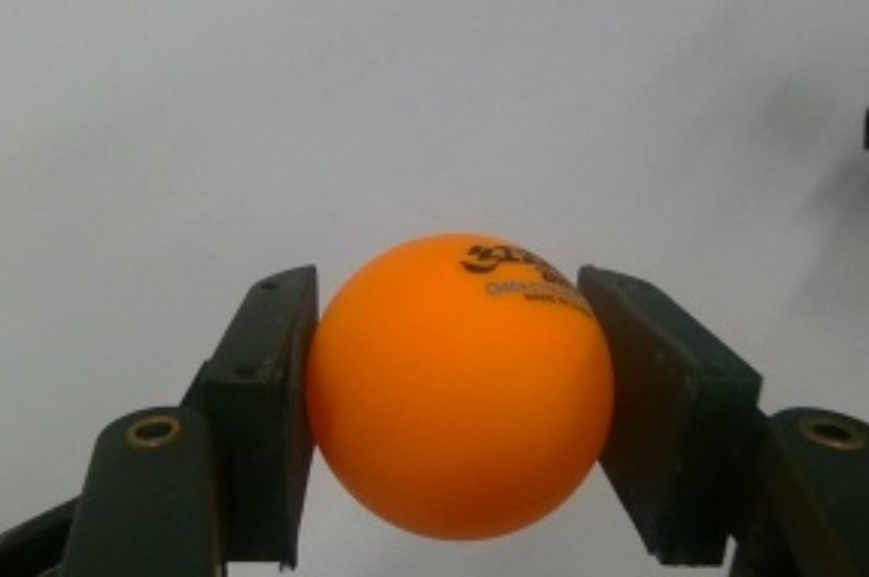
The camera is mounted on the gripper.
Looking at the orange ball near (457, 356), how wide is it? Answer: Something like 4.0 centimetres.
